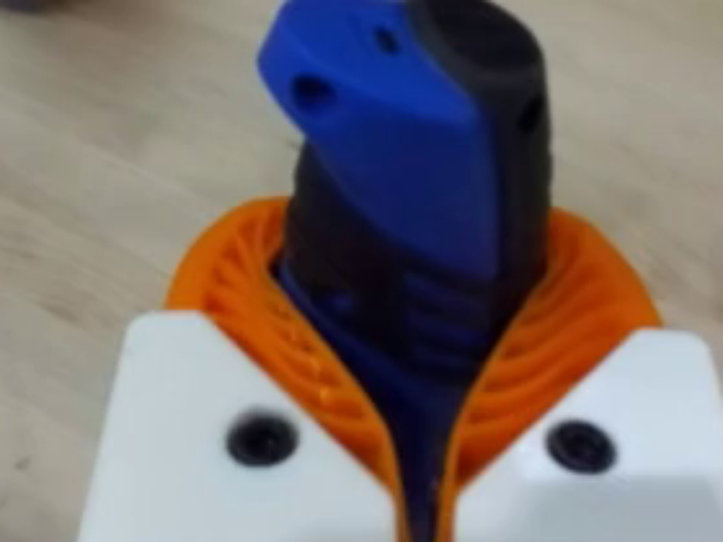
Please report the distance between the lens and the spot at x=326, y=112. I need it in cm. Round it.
16cm

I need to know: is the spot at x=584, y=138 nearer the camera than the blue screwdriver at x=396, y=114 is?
no

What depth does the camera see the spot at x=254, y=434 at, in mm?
140mm

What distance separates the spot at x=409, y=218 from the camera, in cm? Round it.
16cm

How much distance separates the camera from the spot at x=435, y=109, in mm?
150mm

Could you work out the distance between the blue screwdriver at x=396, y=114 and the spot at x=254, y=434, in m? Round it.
0.05m

